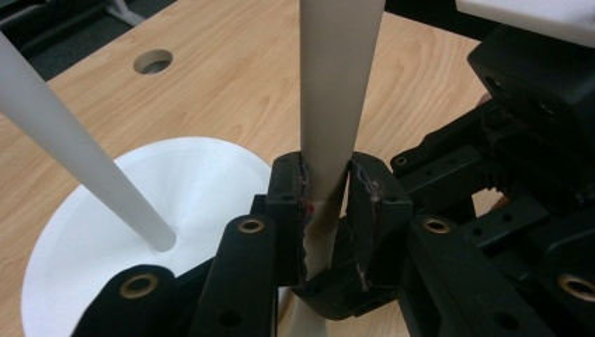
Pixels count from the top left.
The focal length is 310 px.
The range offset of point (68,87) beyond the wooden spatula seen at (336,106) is 288 mm.
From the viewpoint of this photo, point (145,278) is 58 mm away.
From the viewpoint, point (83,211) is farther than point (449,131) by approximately 124 mm.
